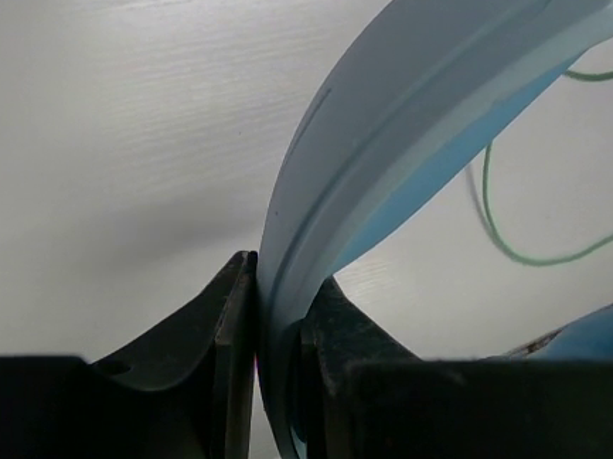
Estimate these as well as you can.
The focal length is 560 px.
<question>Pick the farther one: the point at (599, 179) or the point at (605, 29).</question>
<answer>The point at (599, 179) is more distant.</answer>
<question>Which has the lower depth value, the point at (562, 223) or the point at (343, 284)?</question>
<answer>Should be the point at (343, 284).</answer>
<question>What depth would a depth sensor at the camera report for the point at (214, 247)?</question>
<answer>Estimated at 31.8 centimeters.</answer>
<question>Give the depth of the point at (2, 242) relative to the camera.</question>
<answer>It's roughly 27.2 centimeters from the lens.</answer>
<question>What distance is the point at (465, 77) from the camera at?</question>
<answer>Close to 8.2 centimeters.</answer>
